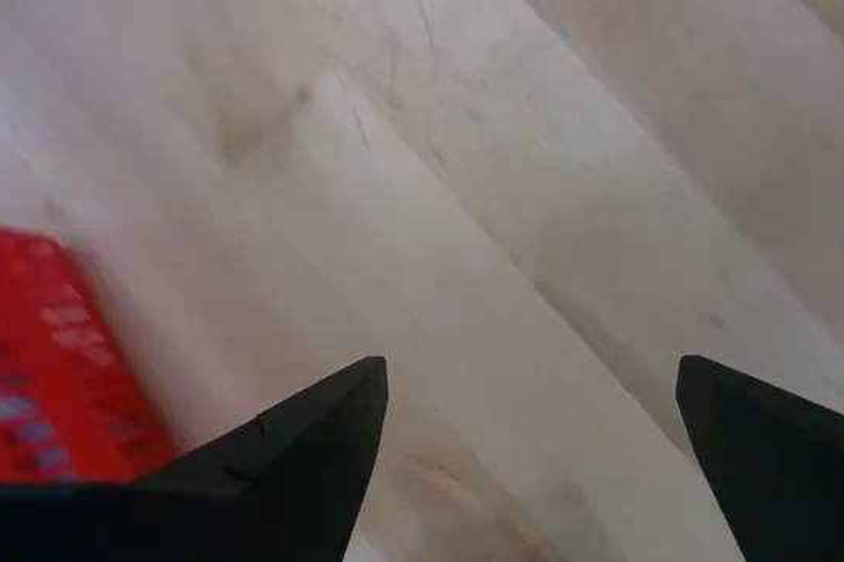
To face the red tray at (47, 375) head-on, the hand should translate 12 centimetres left and 1 centimetre down.
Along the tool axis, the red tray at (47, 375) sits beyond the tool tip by 1 centimetre.
